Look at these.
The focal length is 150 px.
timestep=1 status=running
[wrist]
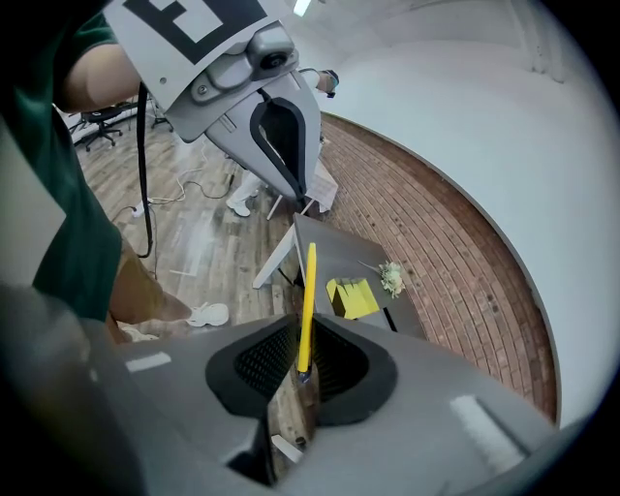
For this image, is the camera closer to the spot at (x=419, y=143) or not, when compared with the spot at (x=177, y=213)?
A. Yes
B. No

A

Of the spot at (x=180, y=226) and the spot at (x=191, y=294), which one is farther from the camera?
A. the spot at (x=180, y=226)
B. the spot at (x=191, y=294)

A

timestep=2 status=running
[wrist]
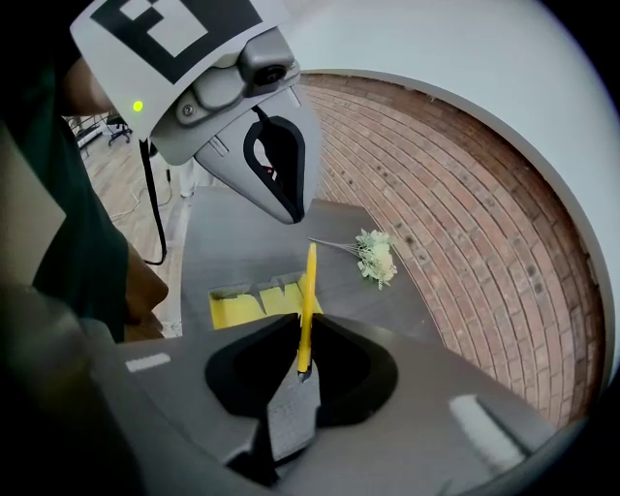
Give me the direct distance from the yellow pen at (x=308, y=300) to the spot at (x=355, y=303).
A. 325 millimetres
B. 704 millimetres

A

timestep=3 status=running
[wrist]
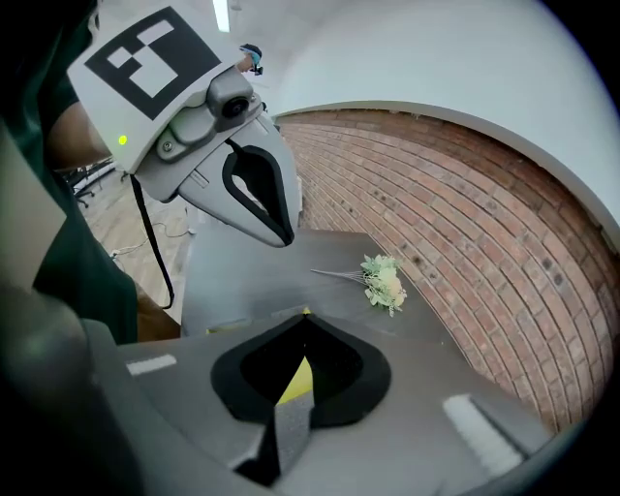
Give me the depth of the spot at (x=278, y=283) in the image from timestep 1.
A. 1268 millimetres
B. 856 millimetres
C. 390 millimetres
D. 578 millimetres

A

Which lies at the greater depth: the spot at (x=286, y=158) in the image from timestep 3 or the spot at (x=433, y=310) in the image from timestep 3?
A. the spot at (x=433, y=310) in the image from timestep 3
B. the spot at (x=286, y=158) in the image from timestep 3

A

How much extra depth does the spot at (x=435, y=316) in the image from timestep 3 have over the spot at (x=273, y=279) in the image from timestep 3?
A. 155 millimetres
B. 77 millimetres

B

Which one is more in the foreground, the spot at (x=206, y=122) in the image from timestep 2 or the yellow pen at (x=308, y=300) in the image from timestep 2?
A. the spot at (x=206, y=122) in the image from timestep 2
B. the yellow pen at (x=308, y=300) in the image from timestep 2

A

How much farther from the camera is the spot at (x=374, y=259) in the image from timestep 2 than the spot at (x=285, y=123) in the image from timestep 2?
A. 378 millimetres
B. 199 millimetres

A

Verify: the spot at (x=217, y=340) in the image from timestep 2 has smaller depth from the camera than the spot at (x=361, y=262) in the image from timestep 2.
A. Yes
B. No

A

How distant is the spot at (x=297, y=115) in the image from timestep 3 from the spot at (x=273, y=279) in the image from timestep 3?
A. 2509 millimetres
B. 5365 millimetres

A

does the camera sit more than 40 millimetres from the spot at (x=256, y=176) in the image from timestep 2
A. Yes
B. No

A

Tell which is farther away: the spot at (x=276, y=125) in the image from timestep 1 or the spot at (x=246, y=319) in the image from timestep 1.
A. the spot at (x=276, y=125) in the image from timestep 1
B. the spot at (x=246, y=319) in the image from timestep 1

B

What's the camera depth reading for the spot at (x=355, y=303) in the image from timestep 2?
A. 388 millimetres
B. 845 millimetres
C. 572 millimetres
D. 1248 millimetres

A

